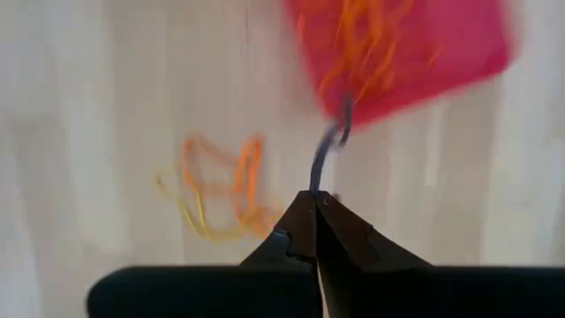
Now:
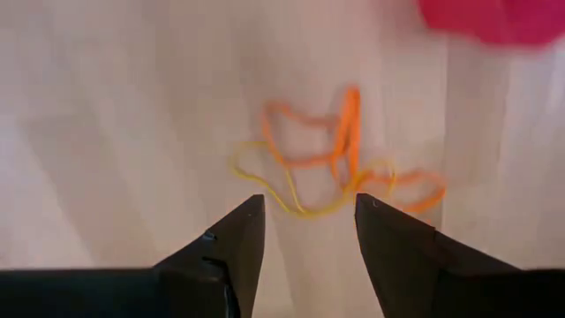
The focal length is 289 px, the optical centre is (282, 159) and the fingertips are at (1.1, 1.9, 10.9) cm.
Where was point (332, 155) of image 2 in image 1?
[235, 190]
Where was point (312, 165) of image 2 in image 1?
[219, 195]
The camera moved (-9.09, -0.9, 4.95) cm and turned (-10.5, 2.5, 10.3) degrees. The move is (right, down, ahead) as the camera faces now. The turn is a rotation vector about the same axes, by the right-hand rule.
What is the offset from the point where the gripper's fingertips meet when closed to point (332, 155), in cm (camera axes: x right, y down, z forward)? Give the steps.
Match in image 1: (235, 190)
Lens distortion: small
Corrected for the turn = (235, 190) rotated by (10.5, -2.5, -10.3) degrees = (224, 146)
Shift in x = 224 - 332 = -108 px
Pixels from centre = 224 - 282 = -58 px
Depth = (focal length × move right - pixels from centre × move ahead) / shift = (289 × (-9.09) - (-58) × 4.95) / (-108) = (-2627.01 - (-287.1)) / (-108) = -2339.91 / (-108) = 21.7 cm
Right of the camera = (x - centre x) × depth / focal length = (332 - 282) × 21.7 / 289 = 3.8 cm
Down from the camera = (y - centre y) × depth / focal length = (155 - 159) × 21.7 / 289 = -0.3 cm
Offset = (right, down, depth) - fingertips = (3.8, -0.3, 21.7) - (1.1, 1.9, 10.9) = (2.7, -2.2, 10.8) cm
Between the fingers? no
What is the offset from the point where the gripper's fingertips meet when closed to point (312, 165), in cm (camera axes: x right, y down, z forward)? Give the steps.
Match in image 1: (219, 195)
Lens distortion: small
Corrected for the turn = (219, 195) rotated by (10.5, -2.5, -10.3) degrees = (209, 154)
Shift in x = 209 - 312 = -103 px
Pixels from centre = 209 - 282 = -73 px
Depth = (focal length × move right - pixels from centre × move ahead) / shift = (289 × (-9.09) - (-73) × 4.95) / (-103) = (-2627.01 - (-361.35)) / (-103) = -2265.66 / (-103) = 22.0 cm
Right of the camera = (x - centre x) × depth / focal length = (312 - 282) × 22.0 / 289 = 2.3 cm
Down from the camera = (y - centre y) × depth / focal length = (165 - 159) × 22.0 / 289 = 0.5 cm
Offset = (right, down, depth) - fingertips = (2.3, 0.5, 22.0) - (1.1, 1.9, 10.9) = (1.2, -1.4, 11.1) cm
Between the fingers? no
